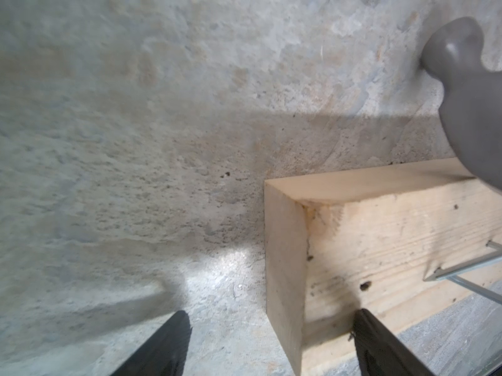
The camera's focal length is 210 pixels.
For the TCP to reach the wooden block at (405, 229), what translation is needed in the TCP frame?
Right 5.2 cm; up 4.0 cm; forward 0.6 cm.
